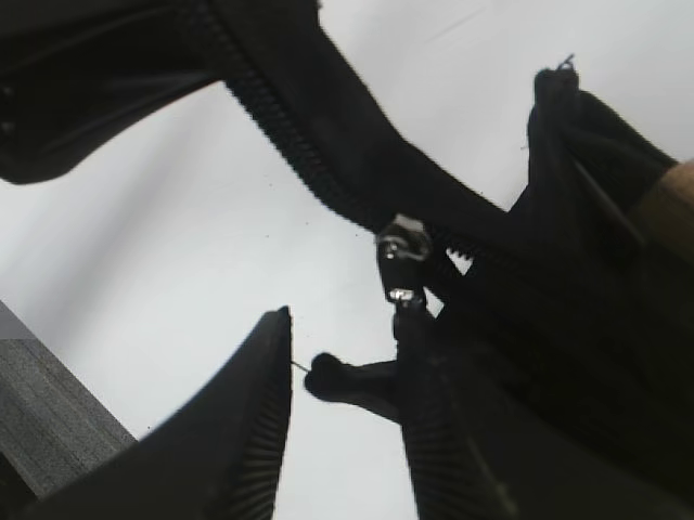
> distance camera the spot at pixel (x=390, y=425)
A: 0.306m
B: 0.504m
A
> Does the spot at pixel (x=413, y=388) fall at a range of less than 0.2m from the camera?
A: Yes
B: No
A
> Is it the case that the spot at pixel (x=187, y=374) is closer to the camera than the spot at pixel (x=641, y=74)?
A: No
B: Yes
A
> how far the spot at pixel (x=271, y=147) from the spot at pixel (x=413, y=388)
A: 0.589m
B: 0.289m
B
